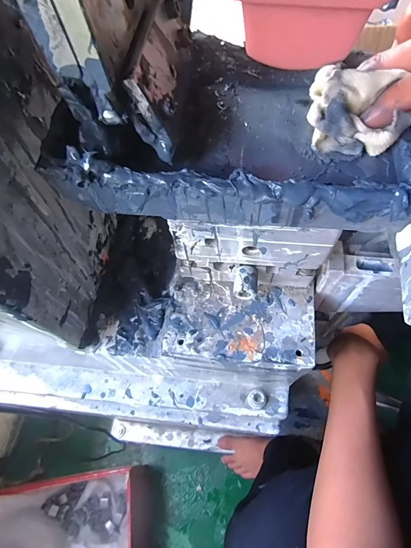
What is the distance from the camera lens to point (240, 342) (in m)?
0.236

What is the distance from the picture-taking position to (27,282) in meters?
0.191

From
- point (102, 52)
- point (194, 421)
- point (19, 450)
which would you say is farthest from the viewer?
point (19, 450)

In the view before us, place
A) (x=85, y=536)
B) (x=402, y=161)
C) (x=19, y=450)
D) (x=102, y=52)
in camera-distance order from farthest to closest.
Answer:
(x=19, y=450), (x=85, y=536), (x=402, y=161), (x=102, y=52)

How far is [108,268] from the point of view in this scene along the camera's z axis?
0.294m

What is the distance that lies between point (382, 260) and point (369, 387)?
211 millimetres

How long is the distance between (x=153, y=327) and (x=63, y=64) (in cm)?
19.1

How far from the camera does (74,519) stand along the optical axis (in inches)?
31.08

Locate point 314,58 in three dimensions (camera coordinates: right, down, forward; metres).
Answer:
(0.055, -0.106, 0.157)

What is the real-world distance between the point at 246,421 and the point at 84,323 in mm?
203

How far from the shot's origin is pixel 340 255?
8.83 inches

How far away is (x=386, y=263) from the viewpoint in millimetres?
223

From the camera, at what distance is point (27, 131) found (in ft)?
0.599

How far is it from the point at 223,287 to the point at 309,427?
72.9 centimetres

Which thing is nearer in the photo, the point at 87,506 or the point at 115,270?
the point at 115,270

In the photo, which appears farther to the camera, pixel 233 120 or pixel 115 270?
pixel 115 270

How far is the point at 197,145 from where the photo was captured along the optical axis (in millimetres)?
185

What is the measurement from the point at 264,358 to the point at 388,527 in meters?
0.227

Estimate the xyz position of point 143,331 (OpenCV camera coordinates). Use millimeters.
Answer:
(-53, 50, 273)

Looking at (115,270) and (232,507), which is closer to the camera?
(115,270)

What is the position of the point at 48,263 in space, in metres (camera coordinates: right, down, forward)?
(-0.101, -0.006, 0.209)

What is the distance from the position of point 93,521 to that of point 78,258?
85.3cm

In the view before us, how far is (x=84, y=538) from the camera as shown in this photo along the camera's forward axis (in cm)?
75.7
